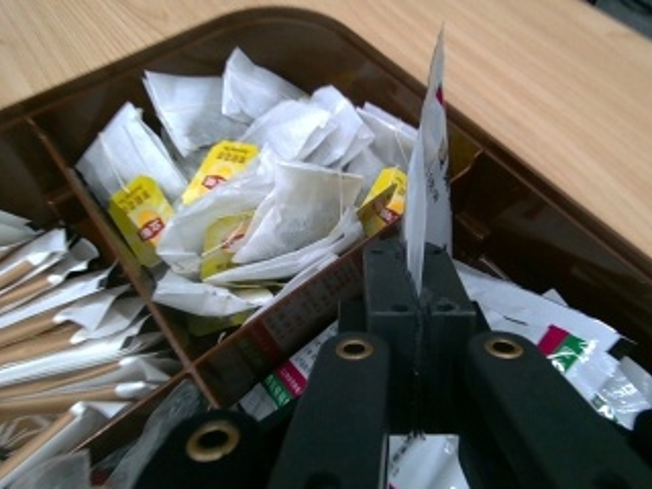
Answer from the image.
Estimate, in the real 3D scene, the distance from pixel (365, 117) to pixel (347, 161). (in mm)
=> 21 mm.
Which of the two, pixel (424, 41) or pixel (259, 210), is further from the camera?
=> Pixel (424, 41).
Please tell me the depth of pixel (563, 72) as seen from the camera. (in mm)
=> 266 mm.
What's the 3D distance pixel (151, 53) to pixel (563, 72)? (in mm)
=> 236 mm.
